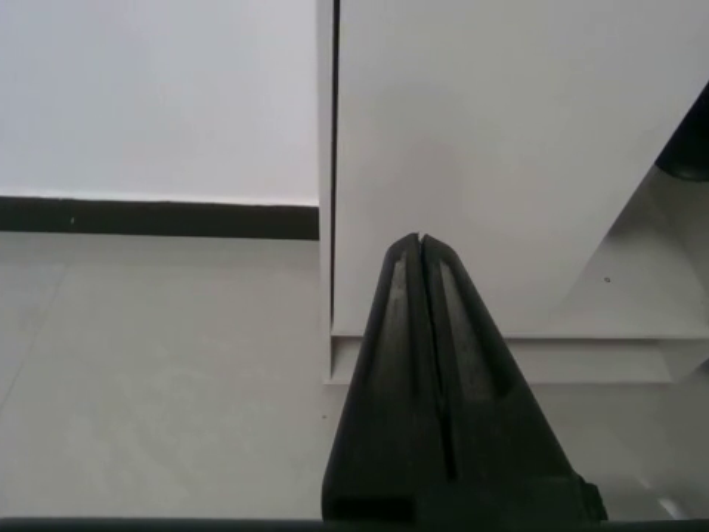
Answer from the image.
Input: The surface at (250, 404) from the surface at (58, 71), distance? (Unit: centimetres)
Output: 37.5
Input: The surface at (210, 93) further away than the surface at (544, 56)? Reply YES or NO.
Output: YES
Input: nearer the camera? the surface at (554, 86) or the surface at (58, 71)
Output: surface at (554, 86)
Input: What's the distance to the surface at (250, 404) from the camera position? (Unit: centimetres)
Output: 50.7
Input: What's the as-the-crow-flies distance from the surface at (554, 86) to the surface at (210, 93)? (Unit: centimetres)
Output: 35.6
Input: how far away is the surface at (389, 42) from the camera in this shot
(Unit: centimetres)
Output: 23.4
